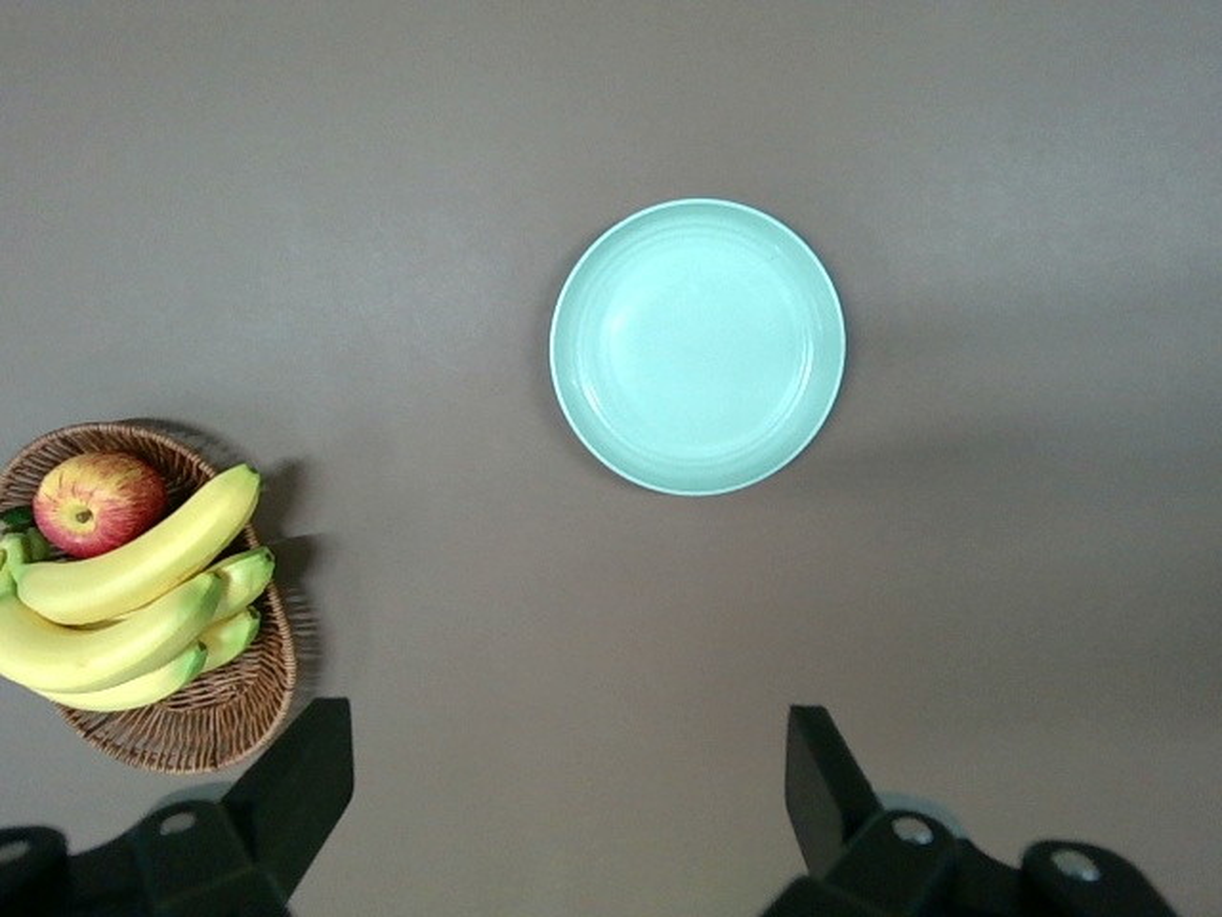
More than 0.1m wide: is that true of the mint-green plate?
Yes
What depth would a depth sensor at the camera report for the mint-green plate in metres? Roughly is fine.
0.51m
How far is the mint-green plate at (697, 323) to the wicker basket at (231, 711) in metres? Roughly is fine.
0.47m
